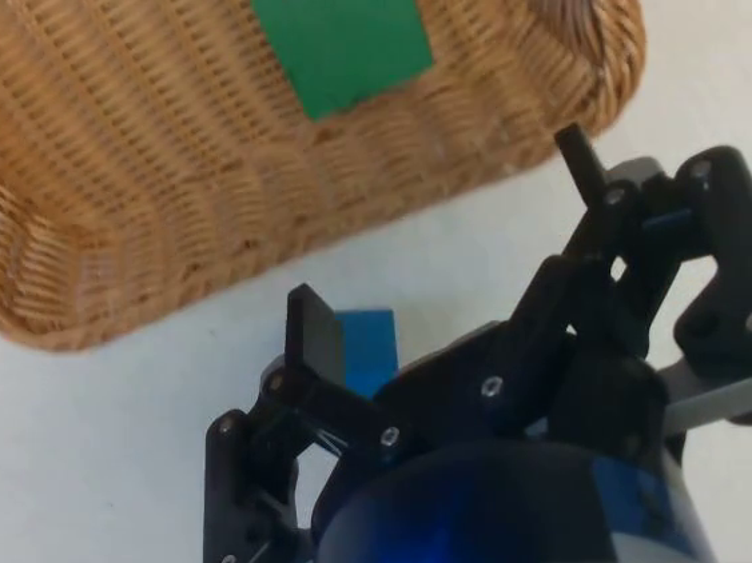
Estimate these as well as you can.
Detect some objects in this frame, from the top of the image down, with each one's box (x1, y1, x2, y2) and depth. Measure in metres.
1. green block: [251, 0, 434, 119], 0.275 m
2. blue block: [337, 310, 398, 398], 0.418 m

